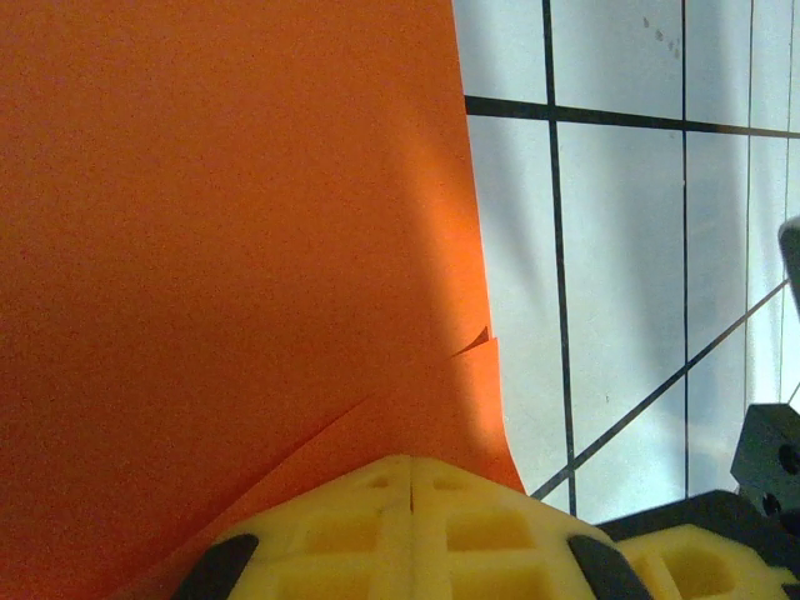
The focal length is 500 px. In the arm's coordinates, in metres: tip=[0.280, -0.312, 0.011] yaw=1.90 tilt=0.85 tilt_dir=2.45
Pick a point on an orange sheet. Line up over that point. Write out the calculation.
Orange sheet: pixel (243, 294)
Where the gripper would land: (393, 477)
Offset right in the image ≈ -0.031 m
Offset up in the image ≈ 0.037 m
Image right, in the arm's axes = (cos(yaw), sin(yaw)) = (cos(1.90), sin(1.90)) = (-0.323, 0.946)
Image up, in the arm's axes = (-sin(yaw), cos(yaw)) = (-0.946, -0.323)
Move = offset right × image right + offset up × image up = -0.031 × (-0.323, 0.946) + 0.037 × (-0.946, -0.323) = (-0.025, -0.041) m
New position = tip + move = (0.280, -0.312) + (-0.025, -0.041) = (0.255, -0.353) m
Distance to move = √((-0.025)² + (-0.041)²) = 0.048 m
Lined up to begin with (within 0.02 m)? 0.048 ≥ 0.02, so no
